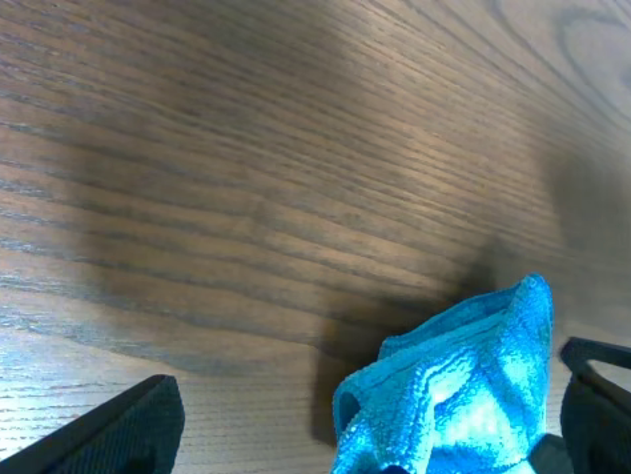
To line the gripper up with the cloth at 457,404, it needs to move 4.1cm to the right.
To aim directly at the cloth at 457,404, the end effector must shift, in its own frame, down.
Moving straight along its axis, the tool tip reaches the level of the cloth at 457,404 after 6.7cm.
